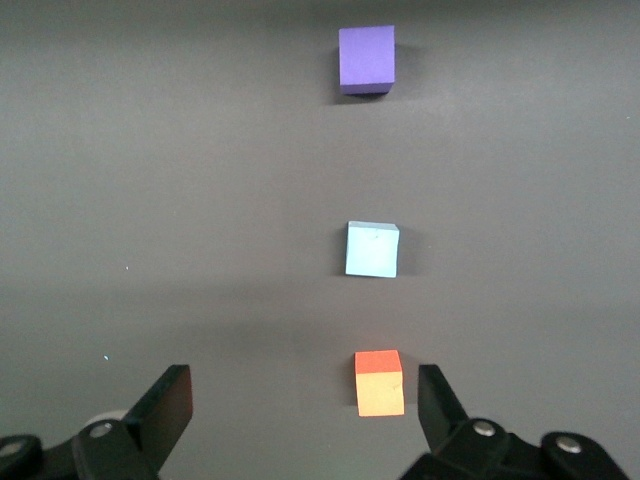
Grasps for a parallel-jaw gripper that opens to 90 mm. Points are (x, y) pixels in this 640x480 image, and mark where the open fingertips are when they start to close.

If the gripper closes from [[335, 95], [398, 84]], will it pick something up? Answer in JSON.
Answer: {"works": true}

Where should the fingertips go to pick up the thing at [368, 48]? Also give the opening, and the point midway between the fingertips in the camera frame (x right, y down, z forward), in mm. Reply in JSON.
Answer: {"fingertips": [[332, 65], [399, 61]], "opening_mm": 80, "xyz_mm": [51, -211, 457]}

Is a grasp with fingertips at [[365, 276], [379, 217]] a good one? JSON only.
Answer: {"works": true}

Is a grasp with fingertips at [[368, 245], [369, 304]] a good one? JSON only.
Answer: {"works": false, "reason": "finger_hits_object"}

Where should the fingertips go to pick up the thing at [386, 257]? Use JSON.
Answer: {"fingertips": [[339, 245], [402, 249]]}

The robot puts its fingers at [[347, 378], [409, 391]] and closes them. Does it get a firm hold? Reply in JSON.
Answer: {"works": true}

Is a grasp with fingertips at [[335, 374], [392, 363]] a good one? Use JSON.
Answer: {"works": false, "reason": "finger_hits_object"}

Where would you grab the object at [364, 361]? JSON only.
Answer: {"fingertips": [[349, 383], [407, 380]]}

